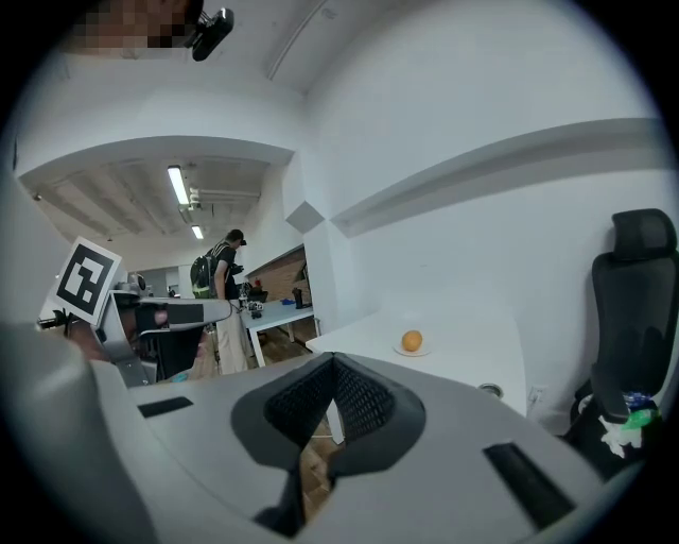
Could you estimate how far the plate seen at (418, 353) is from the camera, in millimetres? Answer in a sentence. From the viewpoint of this photo, the plate seen at (418, 353) is 499 mm away.
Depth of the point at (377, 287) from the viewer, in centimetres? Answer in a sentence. From the viewpoint of this photo, the point at (377, 287) is 112.1 cm away.
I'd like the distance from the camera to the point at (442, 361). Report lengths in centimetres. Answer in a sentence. Measured from the camera, the point at (442, 361) is 41.6 cm away.
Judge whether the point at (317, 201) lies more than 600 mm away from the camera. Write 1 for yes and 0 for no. 1
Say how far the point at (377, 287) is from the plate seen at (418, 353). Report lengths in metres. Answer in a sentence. The segment joining the point at (377, 287) and the plate seen at (418, 353) has a length of 0.647 m.
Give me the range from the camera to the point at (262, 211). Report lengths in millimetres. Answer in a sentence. Relative to the camera, the point at (262, 211) sits at a depth of 2811 mm.
